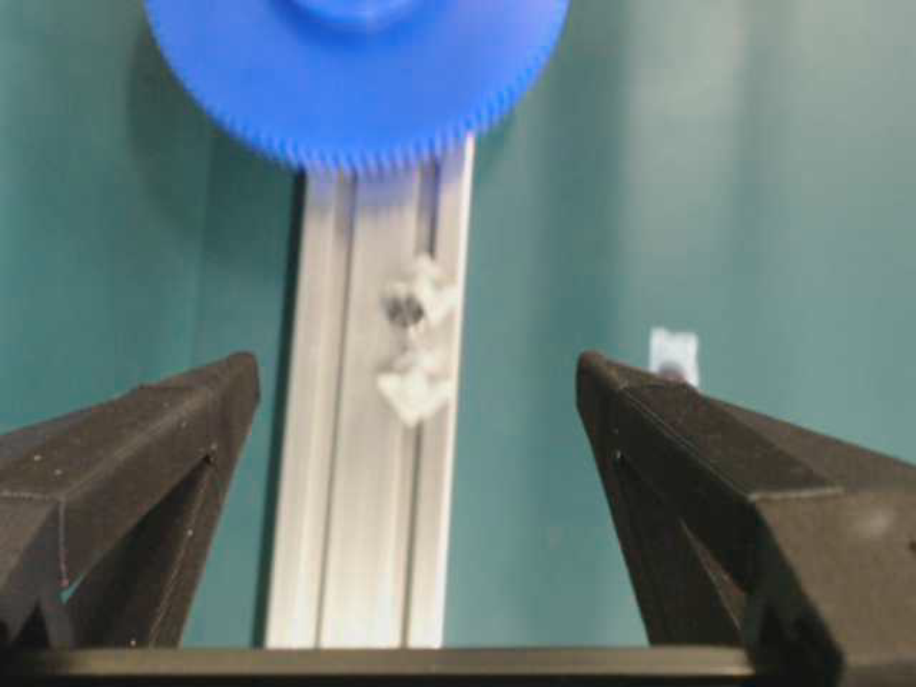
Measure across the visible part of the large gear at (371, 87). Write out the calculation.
Physical size ≈ 12.3 cm
Edge pixels: (185, 87), (528, 87)
Apparent size = 528 − 185 = 343 px
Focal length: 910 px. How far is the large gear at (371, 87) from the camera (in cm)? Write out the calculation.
Depth = focal length × physical size ÷ apparent size = 910 × 12.3 ÷ 343 = 32.6 cm
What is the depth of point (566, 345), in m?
0.36
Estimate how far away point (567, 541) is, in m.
0.35
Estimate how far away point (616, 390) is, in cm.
14.0
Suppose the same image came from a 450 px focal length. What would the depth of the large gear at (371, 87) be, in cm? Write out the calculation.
Depth = focal length × physical size ÷ apparent size = 450 × 12.3 ÷ 343 = 16.1 cm
